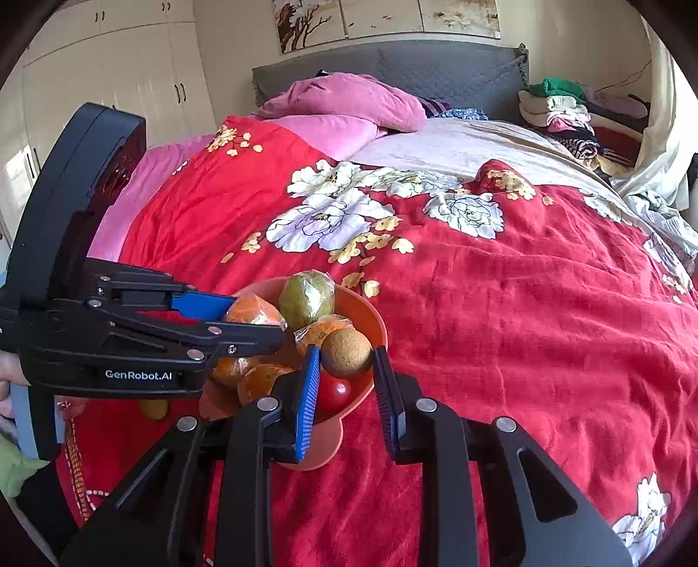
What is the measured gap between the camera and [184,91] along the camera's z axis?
5.494 feet

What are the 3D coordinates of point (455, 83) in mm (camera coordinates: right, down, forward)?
(738, -1371, 1295)

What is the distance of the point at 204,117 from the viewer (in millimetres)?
2051

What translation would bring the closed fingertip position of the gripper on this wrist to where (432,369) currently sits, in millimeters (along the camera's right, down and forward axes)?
(54, 15, 29)

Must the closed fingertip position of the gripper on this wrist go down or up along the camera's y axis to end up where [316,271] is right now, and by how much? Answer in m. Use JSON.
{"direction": "up", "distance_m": 0.048}

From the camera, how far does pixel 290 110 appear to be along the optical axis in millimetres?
710

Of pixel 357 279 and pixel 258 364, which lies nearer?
pixel 258 364

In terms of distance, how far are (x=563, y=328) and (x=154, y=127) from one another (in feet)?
8.86

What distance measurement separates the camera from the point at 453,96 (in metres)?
1.35

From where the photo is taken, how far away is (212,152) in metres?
0.37

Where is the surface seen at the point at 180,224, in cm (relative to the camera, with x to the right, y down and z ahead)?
(-24.7, -9.4, 33.8)

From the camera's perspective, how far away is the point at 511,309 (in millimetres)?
181

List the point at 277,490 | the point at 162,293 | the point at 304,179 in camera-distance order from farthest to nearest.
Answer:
the point at 304,179
the point at 162,293
the point at 277,490

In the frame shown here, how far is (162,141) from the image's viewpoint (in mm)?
1699

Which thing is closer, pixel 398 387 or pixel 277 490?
pixel 398 387

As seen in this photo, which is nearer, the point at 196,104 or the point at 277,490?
the point at 277,490

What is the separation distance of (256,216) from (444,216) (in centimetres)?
26.6

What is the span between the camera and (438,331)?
17.9 centimetres

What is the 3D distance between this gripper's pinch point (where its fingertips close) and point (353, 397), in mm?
30

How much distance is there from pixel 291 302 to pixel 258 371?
57 millimetres

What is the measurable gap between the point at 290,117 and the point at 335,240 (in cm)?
43.5

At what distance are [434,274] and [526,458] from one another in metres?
0.18

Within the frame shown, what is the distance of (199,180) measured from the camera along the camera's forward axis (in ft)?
1.13

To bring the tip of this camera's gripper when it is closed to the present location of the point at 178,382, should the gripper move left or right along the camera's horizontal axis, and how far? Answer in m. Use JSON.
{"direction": "left", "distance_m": 0.064}

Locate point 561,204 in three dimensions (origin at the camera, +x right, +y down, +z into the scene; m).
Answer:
(0.313, -0.120, 0.280)

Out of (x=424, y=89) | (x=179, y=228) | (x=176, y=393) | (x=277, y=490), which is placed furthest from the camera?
(x=424, y=89)

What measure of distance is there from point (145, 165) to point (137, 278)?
0.39 meters
